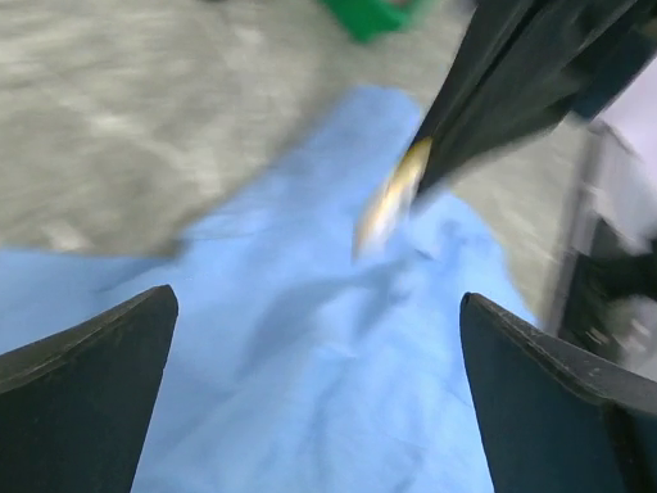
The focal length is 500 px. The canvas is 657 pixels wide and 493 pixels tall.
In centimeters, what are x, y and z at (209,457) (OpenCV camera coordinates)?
(-6.7, 12.0, 28.6)

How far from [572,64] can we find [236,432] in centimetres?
24.1

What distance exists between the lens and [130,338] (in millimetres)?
118

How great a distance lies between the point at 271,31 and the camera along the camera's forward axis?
445 millimetres

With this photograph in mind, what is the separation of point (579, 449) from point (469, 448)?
37.8 centimetres

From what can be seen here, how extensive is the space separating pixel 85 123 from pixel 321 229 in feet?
0.57

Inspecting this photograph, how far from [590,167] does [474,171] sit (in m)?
0.28

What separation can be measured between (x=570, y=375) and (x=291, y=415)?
0.994 ft

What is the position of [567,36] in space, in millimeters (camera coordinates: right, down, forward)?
(72, -63, 148)

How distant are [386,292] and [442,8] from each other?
1.447 ft

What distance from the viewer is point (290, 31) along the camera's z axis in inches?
18.00

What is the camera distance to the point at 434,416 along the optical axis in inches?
16.16

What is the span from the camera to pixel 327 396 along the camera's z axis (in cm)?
38.0

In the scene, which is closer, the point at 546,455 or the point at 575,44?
the point at 546,455

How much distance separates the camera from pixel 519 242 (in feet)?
1.90

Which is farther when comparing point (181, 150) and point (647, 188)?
point (647, 188)

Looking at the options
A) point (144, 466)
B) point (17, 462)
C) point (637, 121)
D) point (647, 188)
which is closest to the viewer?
point (17, 462)

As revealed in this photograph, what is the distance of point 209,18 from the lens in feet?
1.35

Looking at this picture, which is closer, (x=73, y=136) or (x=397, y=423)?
(x=73, y=136)

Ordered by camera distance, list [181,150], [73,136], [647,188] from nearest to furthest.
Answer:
[73,136] → [181,150] → [647,188]

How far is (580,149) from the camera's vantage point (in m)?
0.72

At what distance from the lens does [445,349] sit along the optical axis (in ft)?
1.42

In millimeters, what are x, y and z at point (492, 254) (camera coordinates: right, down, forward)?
(169, 9, 517)
